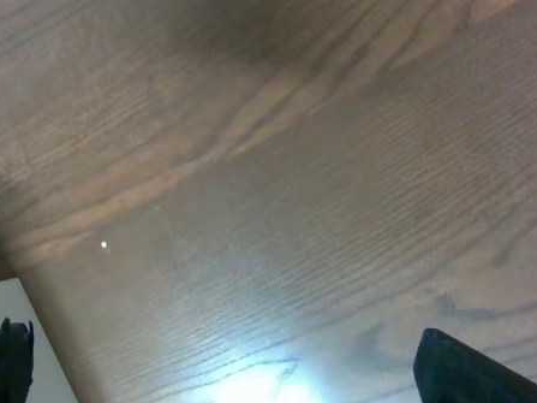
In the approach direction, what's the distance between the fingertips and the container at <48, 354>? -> 7.6 inches.
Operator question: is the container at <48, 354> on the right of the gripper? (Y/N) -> N
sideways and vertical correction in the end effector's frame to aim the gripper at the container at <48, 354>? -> Left: 6.2 inches and down: 7.4 inches.
